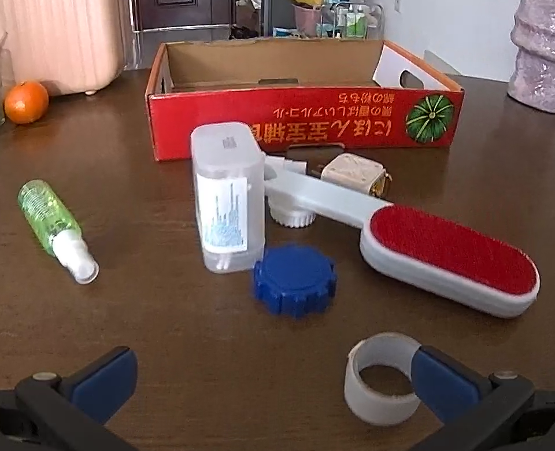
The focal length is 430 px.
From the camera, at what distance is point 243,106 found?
396 millimetres

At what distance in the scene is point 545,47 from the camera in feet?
1.825

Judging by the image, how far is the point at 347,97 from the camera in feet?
1.335

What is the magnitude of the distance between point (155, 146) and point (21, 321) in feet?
0.719

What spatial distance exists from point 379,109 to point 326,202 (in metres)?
0.160

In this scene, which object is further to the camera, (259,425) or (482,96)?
(482,96)

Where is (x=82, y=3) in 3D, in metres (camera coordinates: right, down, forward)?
(-0.264, -0.305, 0.492)

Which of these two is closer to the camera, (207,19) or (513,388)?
(513,388)

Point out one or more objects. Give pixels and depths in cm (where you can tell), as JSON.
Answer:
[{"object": "clear plastic box", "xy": [228, 197]}, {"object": "pink case", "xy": [47, 12], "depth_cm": 48.6}, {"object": "translucent ring", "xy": [380, 379]}, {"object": "blue cap", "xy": [294, 279], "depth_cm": 26.9}, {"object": "open red cardboard box", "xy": [307, 102], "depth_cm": 40.4}, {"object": "green spray bottle", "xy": [56, 223], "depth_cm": 29.3}]

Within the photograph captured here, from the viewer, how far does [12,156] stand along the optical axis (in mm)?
439

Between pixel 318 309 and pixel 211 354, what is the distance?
0.240 feet

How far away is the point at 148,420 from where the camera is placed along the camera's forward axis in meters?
0.204

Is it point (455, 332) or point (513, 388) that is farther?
point (455, 332)

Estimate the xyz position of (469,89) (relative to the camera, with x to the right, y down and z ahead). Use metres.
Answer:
(0.325, -0.233, 0.661)

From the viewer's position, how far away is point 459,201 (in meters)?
0.379

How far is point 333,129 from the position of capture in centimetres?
43.0

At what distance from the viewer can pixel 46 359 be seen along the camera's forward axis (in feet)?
0.752

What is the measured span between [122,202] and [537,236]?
372 millimetres
